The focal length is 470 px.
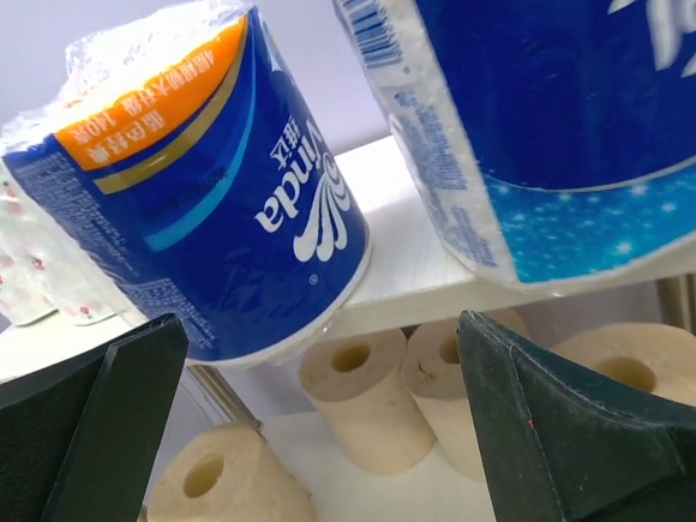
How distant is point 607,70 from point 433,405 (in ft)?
1.000

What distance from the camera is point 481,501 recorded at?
38.9cm

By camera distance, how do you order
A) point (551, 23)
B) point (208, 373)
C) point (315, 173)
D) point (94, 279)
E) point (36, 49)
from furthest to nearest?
point (208, 373), point (36, 49), point (94, 279), point (315, 173), point (551, 23)

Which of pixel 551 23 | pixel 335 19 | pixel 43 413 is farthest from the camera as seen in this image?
pixel 335 19

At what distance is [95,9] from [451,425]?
16.57 inches

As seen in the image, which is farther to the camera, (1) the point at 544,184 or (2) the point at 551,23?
(1) the point at 544,184

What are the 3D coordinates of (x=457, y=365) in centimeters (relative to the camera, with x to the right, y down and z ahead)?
(8.8, 8.4, 37.7)

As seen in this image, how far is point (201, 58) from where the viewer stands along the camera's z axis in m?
0.135

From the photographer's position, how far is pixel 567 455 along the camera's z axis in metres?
0.079

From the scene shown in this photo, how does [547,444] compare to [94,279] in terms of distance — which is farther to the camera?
[94,279]

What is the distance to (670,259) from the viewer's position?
0.135 meters

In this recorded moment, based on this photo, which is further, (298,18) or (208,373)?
(208,373)

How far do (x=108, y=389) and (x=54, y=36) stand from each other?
15.09 inches

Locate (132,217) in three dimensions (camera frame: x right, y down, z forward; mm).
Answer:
(-67, -13, 144)

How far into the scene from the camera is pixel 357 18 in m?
0.124

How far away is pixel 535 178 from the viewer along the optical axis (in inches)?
4.74

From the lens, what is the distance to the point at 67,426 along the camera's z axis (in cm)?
8.4

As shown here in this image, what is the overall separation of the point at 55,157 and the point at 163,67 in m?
0.040

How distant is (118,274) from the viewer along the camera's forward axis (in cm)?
16.4

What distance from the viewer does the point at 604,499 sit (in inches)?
2.69

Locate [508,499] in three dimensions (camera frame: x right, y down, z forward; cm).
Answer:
(3.7, 5.5, 10.7)

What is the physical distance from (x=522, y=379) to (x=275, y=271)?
9.4 centimetres

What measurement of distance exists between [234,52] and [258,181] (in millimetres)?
40
